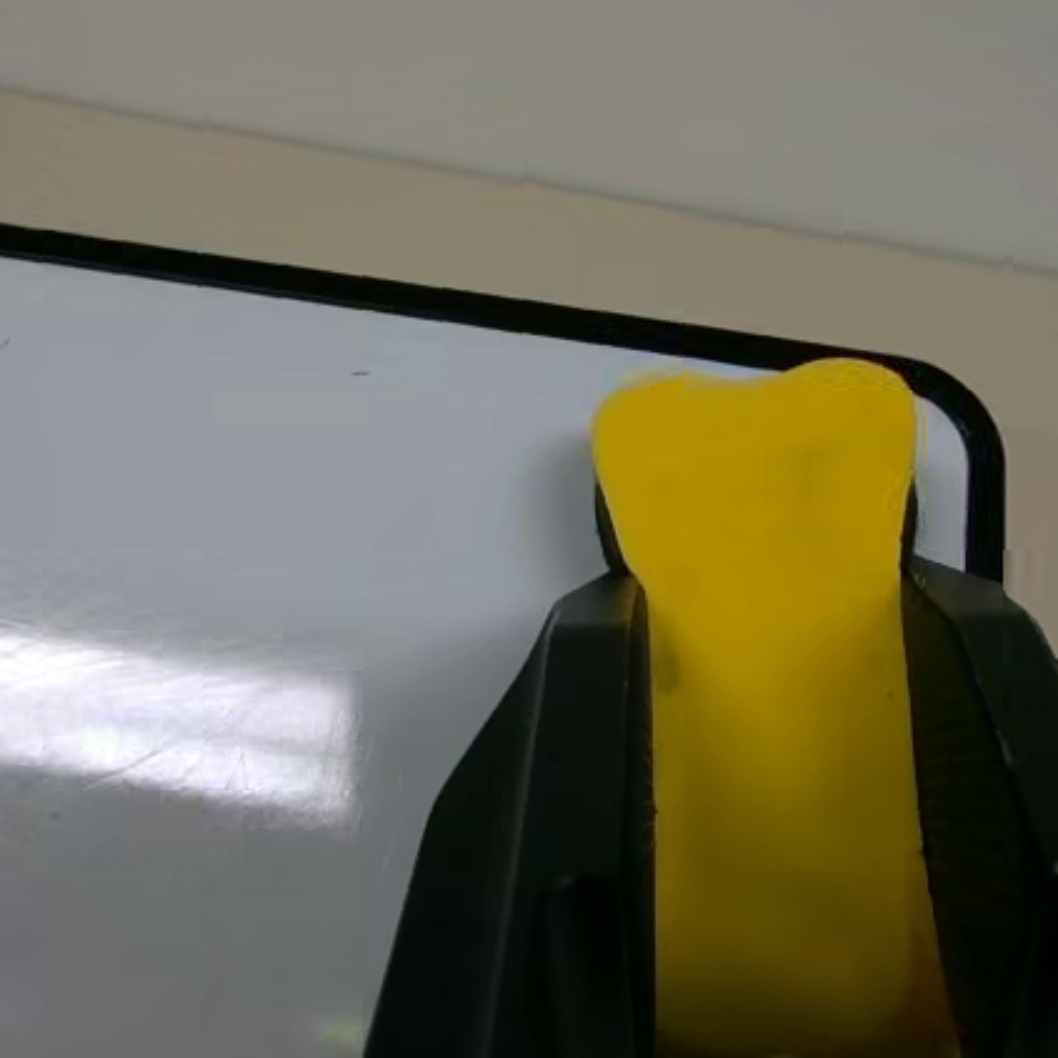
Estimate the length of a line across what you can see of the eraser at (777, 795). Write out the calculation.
Actual span: about 6.6 cm
Edge pixels: (751, 378), (794, 1054)
Span in pixels = sqrt((794 - 751)^2 + (1054 - 378)^2) = 677 px
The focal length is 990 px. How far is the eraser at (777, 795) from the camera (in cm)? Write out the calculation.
Depth = focal length * actual span / span in pixels = 990 * 6.6 / 677 = 9.7 cm
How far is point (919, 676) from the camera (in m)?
0.090
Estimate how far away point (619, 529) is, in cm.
10.3
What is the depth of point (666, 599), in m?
0.098
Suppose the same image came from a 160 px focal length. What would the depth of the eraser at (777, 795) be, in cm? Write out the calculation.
Depth = focal length * actual span / span in pixels = 160 * 6.6 / 677 = 1.6 cm
